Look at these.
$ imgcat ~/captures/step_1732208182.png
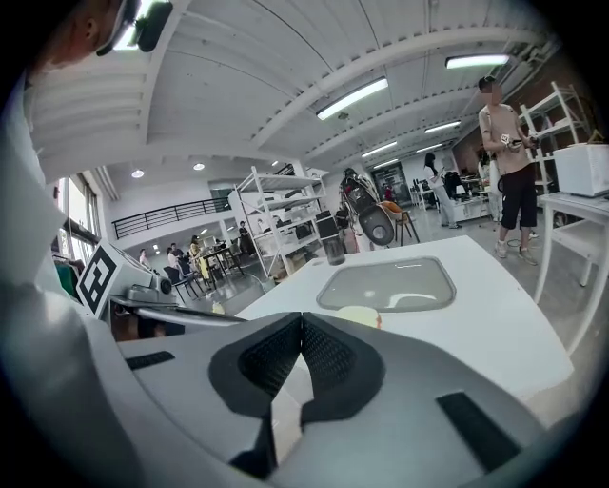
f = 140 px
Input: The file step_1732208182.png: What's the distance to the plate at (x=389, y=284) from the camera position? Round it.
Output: 0.4 m, roughly.
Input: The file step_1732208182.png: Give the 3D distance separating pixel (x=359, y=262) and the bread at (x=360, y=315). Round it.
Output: That's roughly 0.4 m.
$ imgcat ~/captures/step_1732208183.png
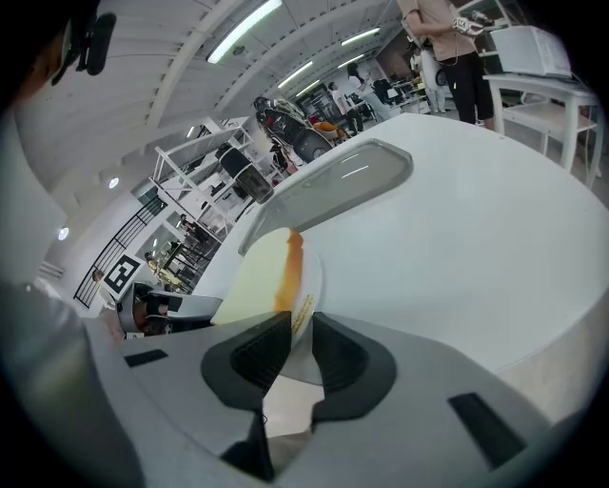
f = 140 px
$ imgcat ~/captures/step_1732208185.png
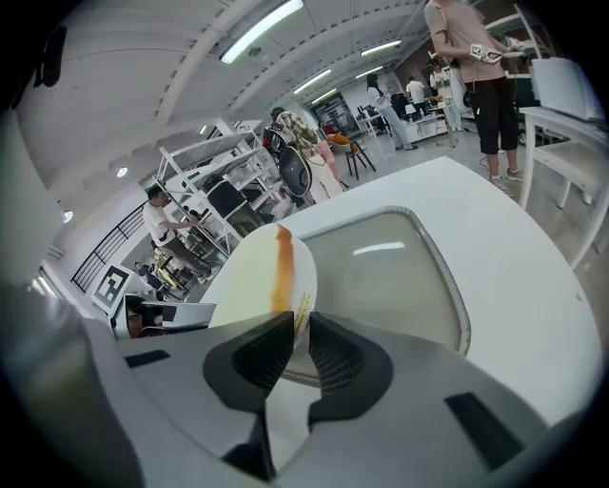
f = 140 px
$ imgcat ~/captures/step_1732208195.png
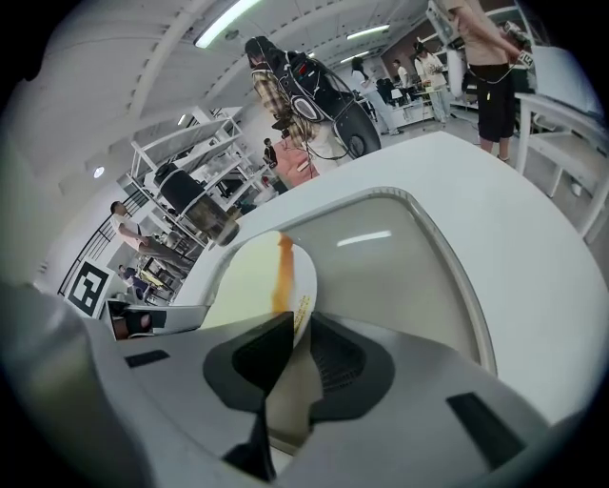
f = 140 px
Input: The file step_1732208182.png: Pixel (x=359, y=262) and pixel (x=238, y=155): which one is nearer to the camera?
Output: That's pixel (x=359, y=262).
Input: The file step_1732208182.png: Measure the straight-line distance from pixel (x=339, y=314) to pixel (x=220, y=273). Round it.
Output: About 4.0 m, straight-line.
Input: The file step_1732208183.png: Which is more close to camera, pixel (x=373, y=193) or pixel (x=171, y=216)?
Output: Pixel (x=373, y=193) is closest.
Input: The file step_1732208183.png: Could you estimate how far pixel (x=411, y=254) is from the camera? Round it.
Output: Somewhere near 0.1 m.
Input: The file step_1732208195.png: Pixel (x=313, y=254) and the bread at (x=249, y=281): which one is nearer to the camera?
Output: That's the bread at (x=249, y=281).
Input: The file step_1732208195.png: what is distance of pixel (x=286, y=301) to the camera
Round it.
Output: I'd estimate 0.1 m.
